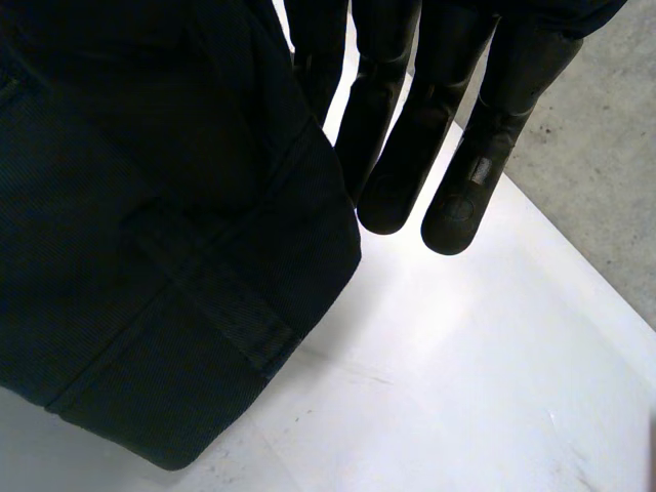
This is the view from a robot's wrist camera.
| nearest to cam (the surface at (620, 306)|the surface at (32, 472)) | surface at (32, 472) |
| the surface at (647, 269) distance from lens (m) | 0.52 |
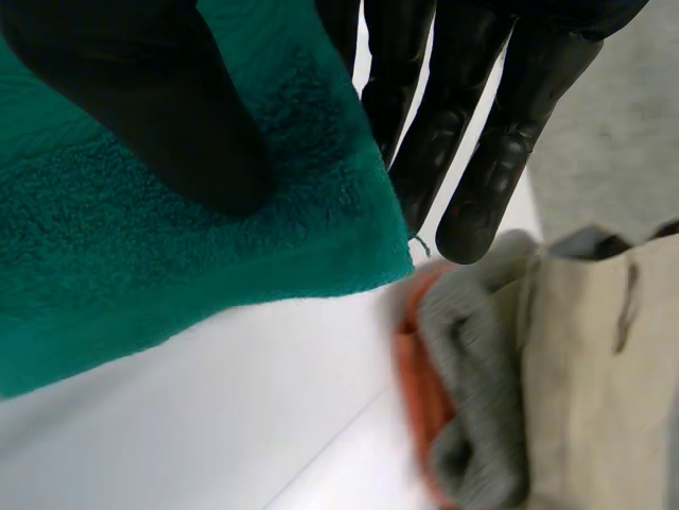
| nearest to cam (the surface at (410, 466)|the surface at (469, 140)) | surface at (410, 466) |
| the surface at (546, 313) distance from lens (m) | 0.21 |
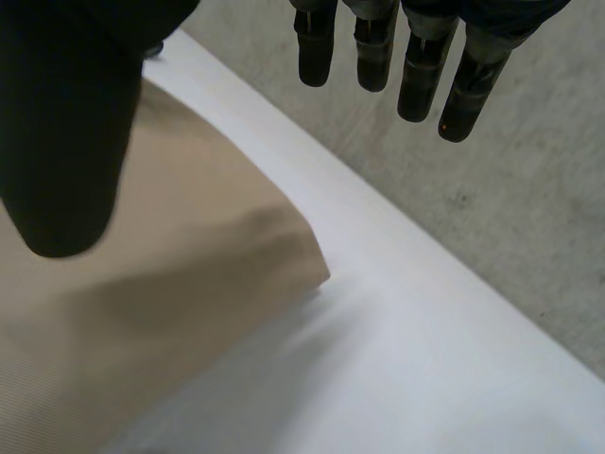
| nearest to cam (the surface at (412, 244)|the surface at (272, 375)) | surface at (272, 375) |
| the surface at (467, 265) distance from lens (m) | 0.57 |
